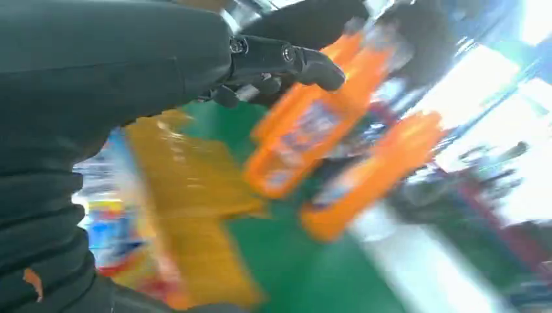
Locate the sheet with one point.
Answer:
[189, 196]

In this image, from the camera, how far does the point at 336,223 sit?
52.7cm

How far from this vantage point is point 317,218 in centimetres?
53.3
